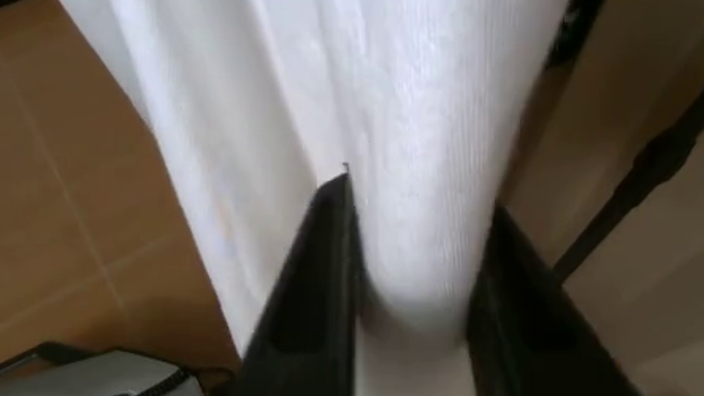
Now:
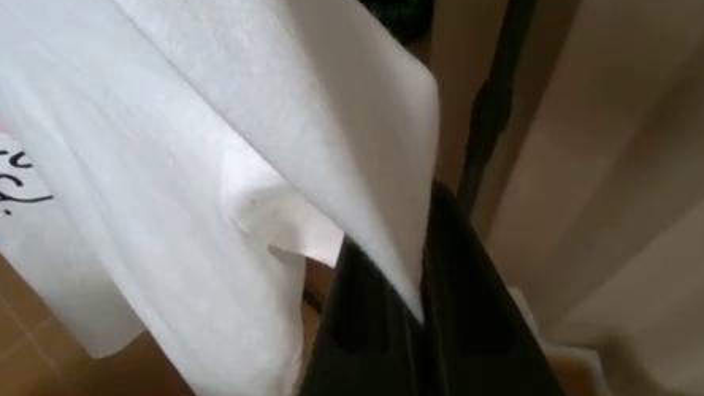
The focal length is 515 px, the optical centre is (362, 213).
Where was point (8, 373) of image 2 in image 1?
[82, 302]
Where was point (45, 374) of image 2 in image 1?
[114, 311]
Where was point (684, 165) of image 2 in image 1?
out of view
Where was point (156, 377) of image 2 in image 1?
[216, 337]
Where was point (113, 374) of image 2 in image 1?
[176, 325]
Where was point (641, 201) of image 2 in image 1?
out of view
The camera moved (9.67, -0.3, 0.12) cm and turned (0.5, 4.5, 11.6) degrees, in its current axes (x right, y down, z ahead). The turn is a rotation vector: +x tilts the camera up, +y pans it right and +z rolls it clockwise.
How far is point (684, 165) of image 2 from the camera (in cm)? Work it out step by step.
Same point in image 1: out of view, so can't triangulate
Depth by eye ≈ 63.2 cm
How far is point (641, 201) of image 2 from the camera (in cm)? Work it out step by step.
Same point in image 1: out of view, so can't triangulate
Depth by eye ≈ 72.8 cm
